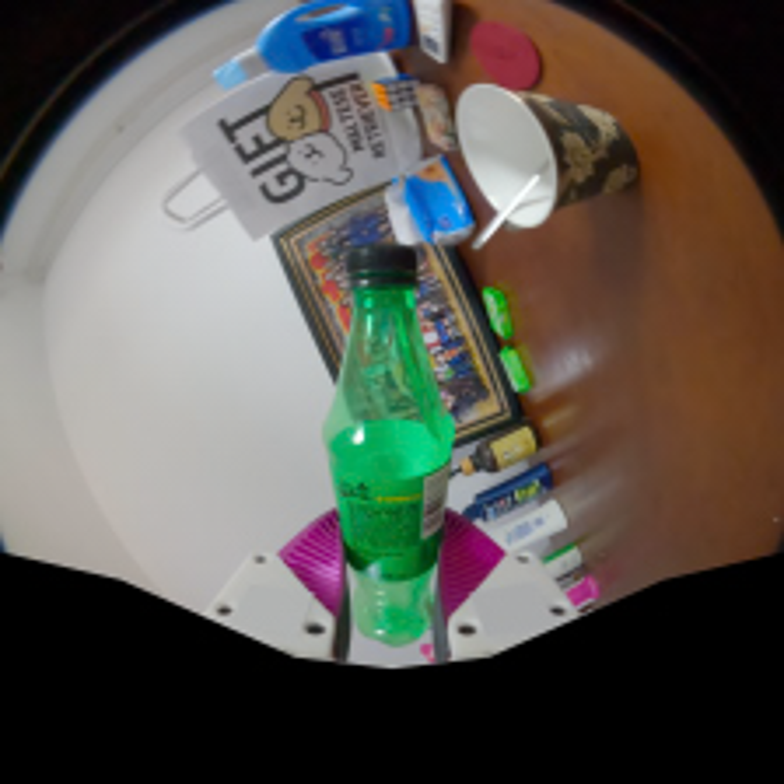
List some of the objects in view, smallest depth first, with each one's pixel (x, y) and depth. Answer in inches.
1. green wrapped candy: [498, 313]; 18.4 in
2. green wrapped candy: [512, 365]; 20.5 in
3. white marker: [547, 519]; 22.0 in
4. small dark bottle: [498, 453]; 22.4 in
5. framed group photo: [460, 341]; 24.1 in

